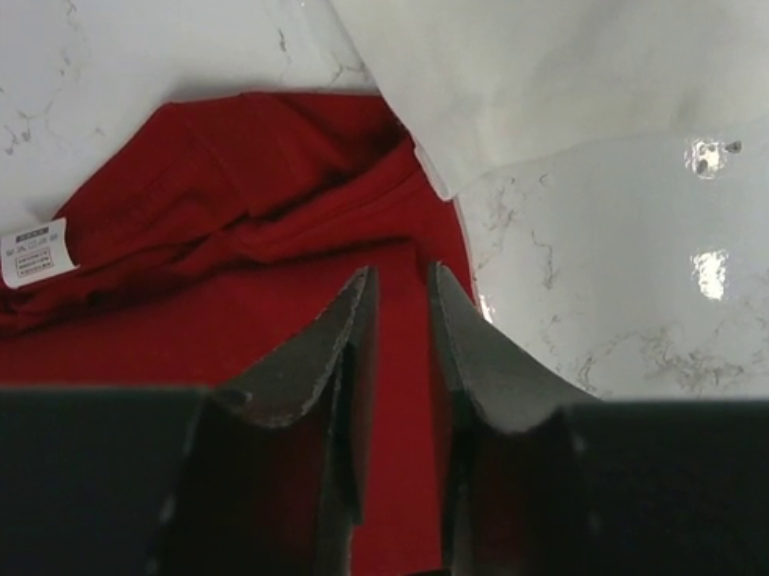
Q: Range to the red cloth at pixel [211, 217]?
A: Maybe 22.6 centimetres.
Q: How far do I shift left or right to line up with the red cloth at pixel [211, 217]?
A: I'd say 7.0 centimetres left.
